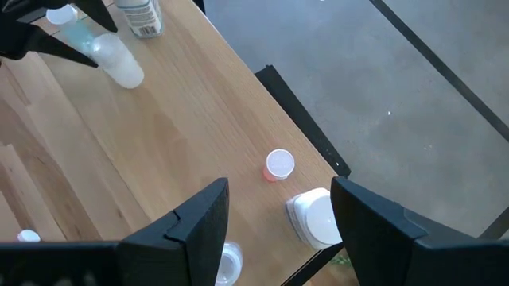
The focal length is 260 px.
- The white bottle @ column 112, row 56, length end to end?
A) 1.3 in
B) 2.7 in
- B
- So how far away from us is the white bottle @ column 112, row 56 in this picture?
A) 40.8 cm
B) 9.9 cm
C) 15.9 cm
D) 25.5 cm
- D
